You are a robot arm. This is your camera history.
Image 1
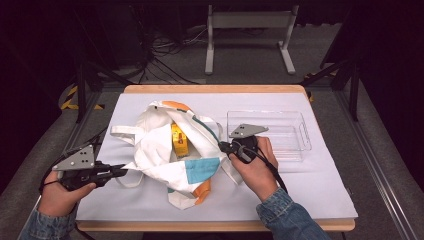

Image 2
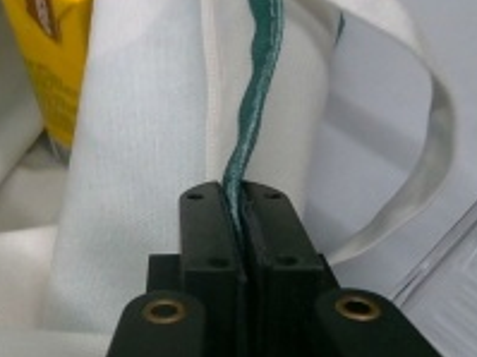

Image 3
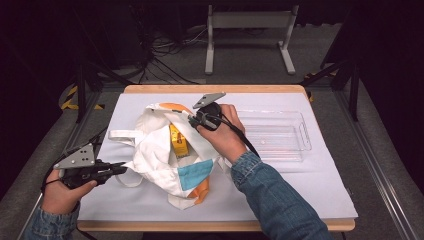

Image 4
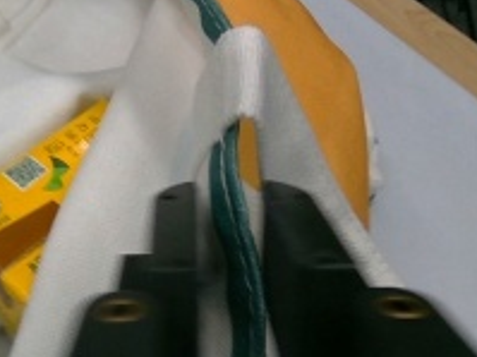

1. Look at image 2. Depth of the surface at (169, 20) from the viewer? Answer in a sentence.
The depth is 0.156 m.
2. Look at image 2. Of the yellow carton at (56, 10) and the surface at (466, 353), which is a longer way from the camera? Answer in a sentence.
The surface at (466, 353) lies farther out.
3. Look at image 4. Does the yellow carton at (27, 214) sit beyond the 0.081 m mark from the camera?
yes
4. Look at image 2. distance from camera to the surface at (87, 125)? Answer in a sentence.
I'd say 0.152 m.
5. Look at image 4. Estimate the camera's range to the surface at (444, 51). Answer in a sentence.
That's 0.405 m.
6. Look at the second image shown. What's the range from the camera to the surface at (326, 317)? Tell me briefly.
0.069 m, roughly.
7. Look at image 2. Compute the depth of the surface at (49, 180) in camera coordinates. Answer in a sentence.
The surface at (49, 180) sits about 0.237 m away.
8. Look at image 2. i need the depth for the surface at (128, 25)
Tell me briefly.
Estimated at 0.158 m.
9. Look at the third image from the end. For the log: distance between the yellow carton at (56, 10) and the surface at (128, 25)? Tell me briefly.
0.037 m or so.
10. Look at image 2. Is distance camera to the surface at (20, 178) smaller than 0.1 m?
no
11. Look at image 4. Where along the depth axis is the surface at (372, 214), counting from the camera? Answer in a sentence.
The depth is 0.289 m.
